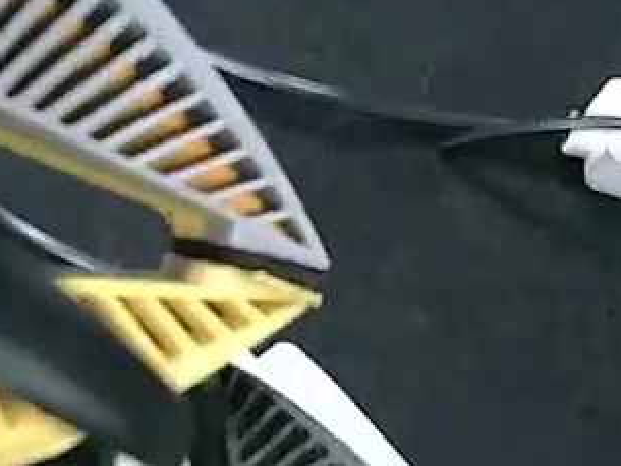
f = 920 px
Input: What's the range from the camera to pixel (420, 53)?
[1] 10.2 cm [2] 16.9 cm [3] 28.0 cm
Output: [3]
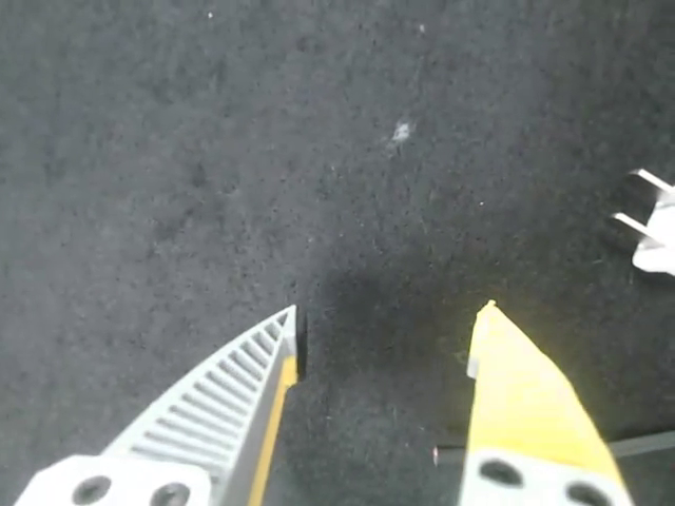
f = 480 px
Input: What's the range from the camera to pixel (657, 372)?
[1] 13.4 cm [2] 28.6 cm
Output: [1]
